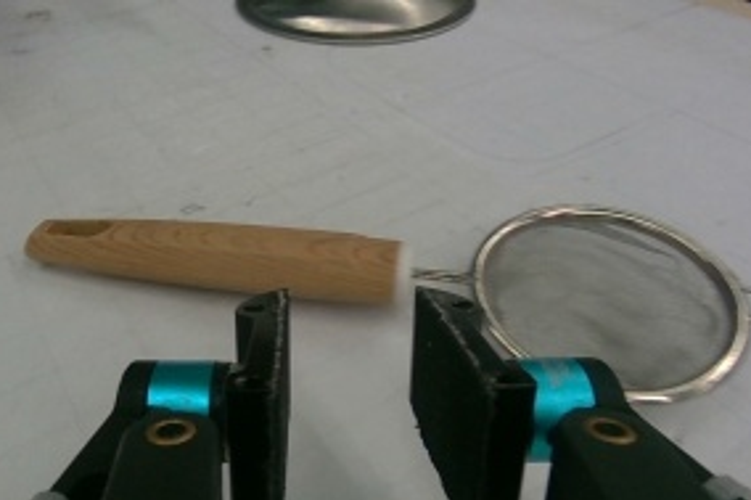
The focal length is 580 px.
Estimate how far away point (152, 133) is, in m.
0.252
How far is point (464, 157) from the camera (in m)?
0.231
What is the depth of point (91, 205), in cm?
21.5
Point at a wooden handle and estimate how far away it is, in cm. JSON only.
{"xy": [252, 257], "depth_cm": 16.6}
